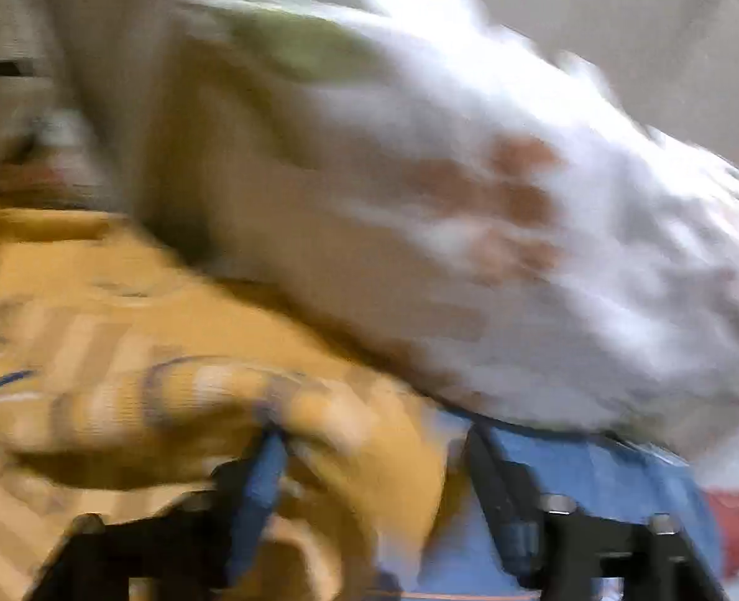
what is the distance from camera to the spot at pixel (x=146, y=163) minus the distance to the spot at pixel (x=345, y=137)
I need it in inches. Roughly is fine.

Roughly 4 inches.

what is the distance from camera to the spot at pixel (x=451, y=421) minus the distance to the spot at pixel (x=551, y=235)
I need it in inches. Roughly is fine.

Roughly 5 inches.

Give me the depth of the spot at pixel (x=463, y=76). I need it in inches. Roughly is fine.

The depth is 5 inches.

Distance of the spot at pixel (x=508, y=10) from the lens, in inches? Roughly is fine.

5 inches, roughly.

